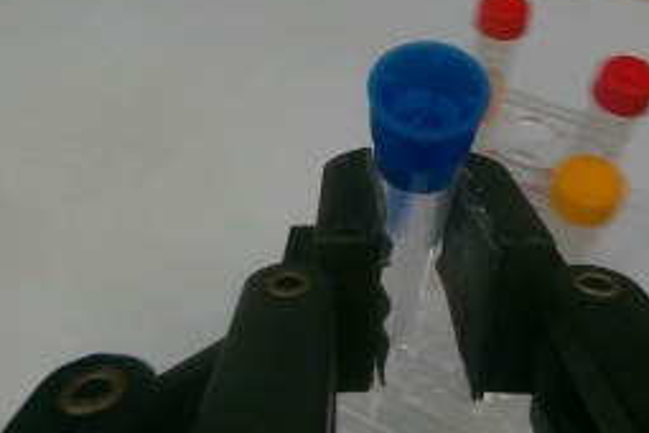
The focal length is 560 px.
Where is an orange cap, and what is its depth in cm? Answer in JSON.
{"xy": [586, 194], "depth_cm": 15.9}
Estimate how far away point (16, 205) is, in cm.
30.5
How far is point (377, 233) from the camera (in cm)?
8.2
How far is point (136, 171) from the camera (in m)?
0.321
